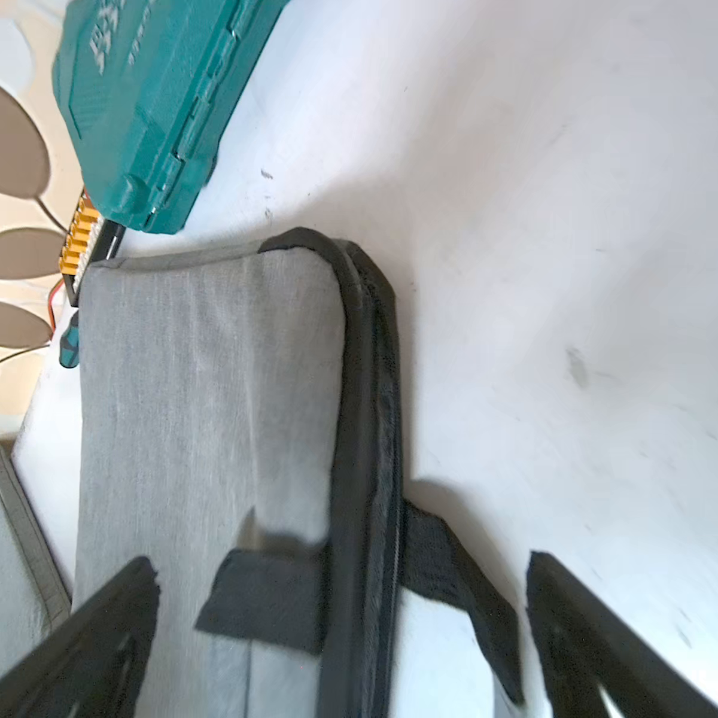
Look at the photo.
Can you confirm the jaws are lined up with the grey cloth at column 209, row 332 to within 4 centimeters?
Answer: no
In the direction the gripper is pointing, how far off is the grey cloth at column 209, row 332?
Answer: 14.8 centimeters
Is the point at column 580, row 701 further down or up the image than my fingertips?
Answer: down
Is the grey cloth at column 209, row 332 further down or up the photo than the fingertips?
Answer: up
